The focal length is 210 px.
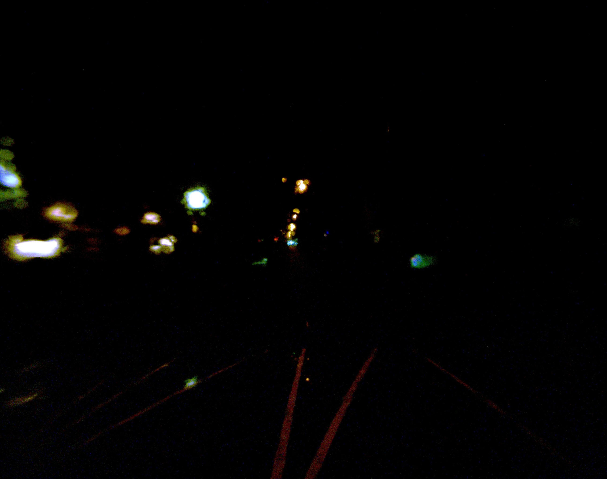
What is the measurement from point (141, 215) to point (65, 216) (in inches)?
83.8

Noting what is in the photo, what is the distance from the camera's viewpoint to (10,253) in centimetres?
660

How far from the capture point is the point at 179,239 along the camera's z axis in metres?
10.1

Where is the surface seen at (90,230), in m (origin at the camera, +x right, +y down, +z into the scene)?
(-8.19, -0.43, 8.17)

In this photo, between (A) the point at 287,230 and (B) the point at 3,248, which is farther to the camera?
(A) the point at 287,230

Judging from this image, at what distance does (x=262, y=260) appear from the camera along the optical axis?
13.2m

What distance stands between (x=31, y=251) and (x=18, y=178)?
2305mm

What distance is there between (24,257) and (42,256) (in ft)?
1.12

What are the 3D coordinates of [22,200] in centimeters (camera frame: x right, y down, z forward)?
(-887, -130, 671)

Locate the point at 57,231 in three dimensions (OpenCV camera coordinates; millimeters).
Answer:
(-8401, -358, 7243)

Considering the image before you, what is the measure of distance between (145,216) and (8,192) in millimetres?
3432

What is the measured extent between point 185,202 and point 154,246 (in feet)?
11.1

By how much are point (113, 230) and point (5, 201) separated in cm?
268

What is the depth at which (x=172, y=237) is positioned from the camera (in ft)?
31.9

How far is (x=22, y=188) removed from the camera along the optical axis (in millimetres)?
6723

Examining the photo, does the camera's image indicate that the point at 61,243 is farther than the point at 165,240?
No

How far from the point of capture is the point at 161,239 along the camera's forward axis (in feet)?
30.8

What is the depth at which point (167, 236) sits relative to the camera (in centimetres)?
955

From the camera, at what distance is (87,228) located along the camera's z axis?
26.6 feet

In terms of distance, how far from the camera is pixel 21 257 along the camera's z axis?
6632 millimetres
